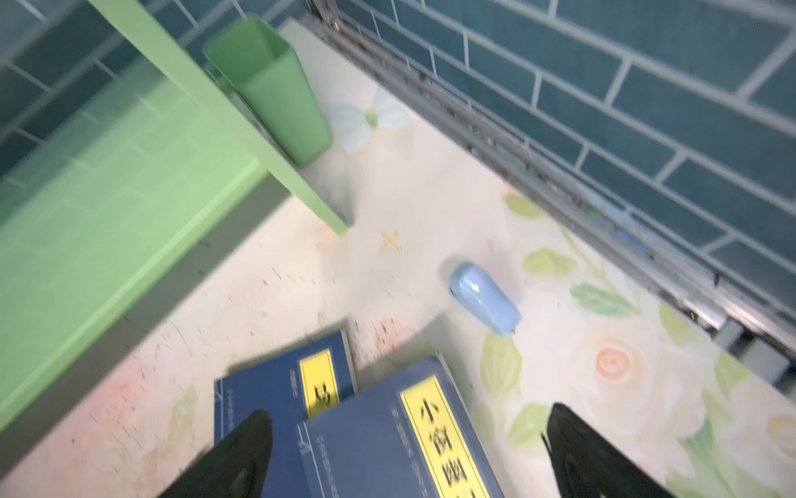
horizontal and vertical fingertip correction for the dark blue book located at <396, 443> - 0.2 in left, 4.6 in down
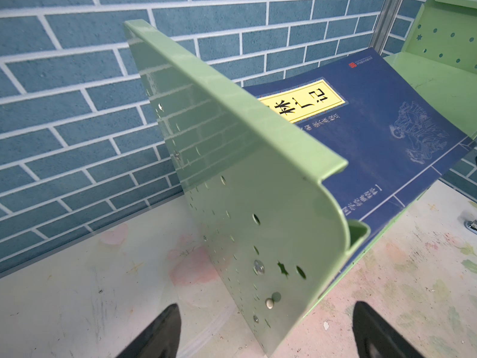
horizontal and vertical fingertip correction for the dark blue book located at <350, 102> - 2.7 in right, 3.0 in up
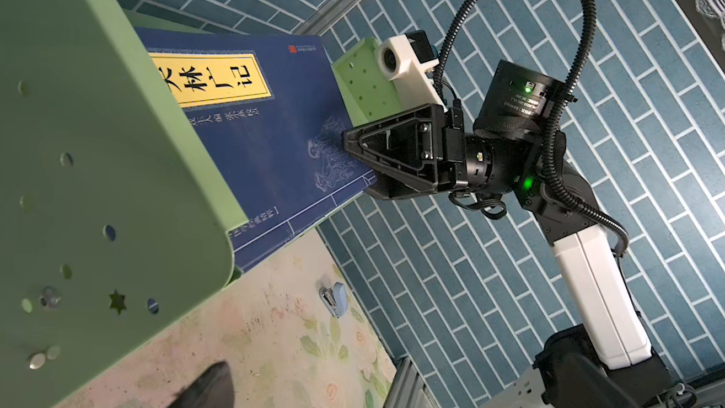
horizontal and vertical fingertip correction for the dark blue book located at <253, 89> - 3.6 in left, 0.7 in up
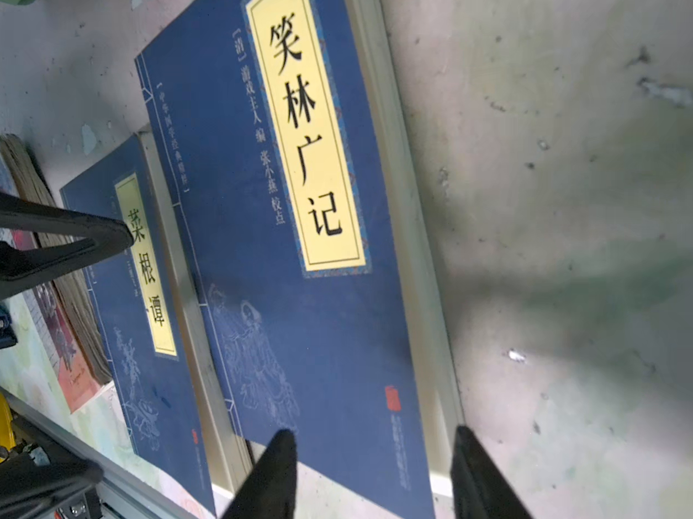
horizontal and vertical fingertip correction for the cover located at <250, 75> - 1.6 in left, 3.0 in up
